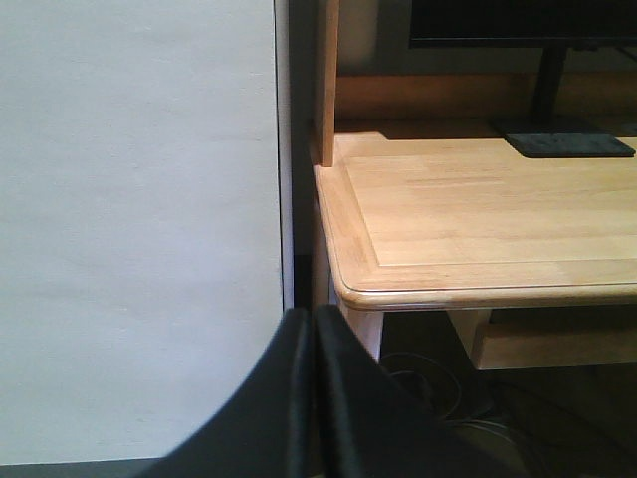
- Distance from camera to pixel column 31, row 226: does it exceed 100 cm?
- No
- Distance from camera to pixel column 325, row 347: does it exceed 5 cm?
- Yes
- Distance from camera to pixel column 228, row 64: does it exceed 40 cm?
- Yes
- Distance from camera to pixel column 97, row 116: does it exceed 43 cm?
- Yes
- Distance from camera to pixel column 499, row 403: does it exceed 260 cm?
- No
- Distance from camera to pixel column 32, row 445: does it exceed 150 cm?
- No
